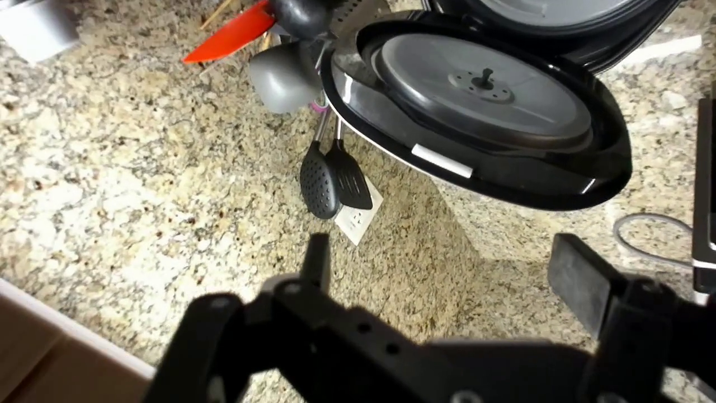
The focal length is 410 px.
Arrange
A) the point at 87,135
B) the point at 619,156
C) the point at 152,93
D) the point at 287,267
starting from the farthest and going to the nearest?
the point at 287,267, the point at 152,93, the point at 87,135, the point at 619,156

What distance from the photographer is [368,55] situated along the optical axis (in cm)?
31.6

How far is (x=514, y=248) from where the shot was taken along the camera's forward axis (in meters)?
0.993

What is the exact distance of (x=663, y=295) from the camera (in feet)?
0.368

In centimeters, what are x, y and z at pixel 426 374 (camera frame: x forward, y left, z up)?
(7.5, -1.2, -3.2)

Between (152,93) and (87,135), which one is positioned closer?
(87,135)

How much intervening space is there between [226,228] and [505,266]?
2.402 ft

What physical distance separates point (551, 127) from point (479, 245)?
2.590 feet

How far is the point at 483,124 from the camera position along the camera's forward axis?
10.74 inches

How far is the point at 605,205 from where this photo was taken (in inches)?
29.99

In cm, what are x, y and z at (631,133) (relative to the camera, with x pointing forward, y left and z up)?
(63.1, -41.6, 10.6)

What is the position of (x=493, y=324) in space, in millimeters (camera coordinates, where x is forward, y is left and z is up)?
(921, -297, -274)

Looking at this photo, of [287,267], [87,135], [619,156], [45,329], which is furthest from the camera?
[287,267]

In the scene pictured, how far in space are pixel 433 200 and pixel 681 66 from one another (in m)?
0.497

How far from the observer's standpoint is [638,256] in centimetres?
82.0

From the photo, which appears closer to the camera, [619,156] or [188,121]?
[619,156]

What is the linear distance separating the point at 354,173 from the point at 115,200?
12.47 inches

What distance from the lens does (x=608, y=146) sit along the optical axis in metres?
0.291

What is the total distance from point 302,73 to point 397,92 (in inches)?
8.97

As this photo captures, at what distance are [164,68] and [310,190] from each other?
0.793 ft

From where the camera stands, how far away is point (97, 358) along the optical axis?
0.431 m

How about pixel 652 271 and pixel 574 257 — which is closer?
pixel 574 257

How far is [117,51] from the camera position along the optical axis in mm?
468
